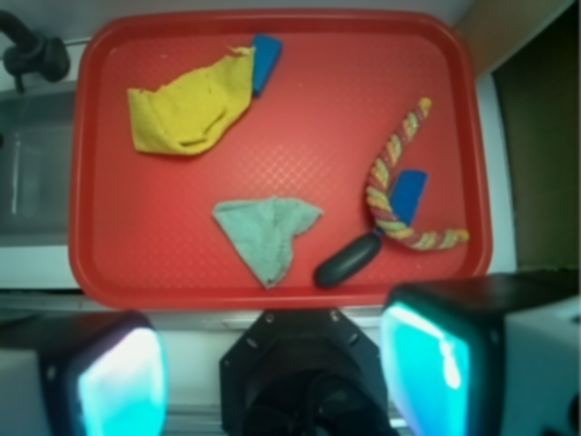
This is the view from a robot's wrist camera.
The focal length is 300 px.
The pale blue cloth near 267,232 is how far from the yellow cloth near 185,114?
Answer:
14.0 cm
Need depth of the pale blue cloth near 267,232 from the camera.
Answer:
27.5 cm
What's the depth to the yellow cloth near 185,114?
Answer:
28.8 cm
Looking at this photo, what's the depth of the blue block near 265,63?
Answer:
29.1 cm
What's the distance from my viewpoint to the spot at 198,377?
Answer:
28.4 cm
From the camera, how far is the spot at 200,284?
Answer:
28.0 cm
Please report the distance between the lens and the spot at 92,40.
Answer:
28.9 cm
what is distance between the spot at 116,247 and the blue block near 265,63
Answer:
23.1 cm
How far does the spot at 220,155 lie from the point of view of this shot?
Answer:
29.1 cm
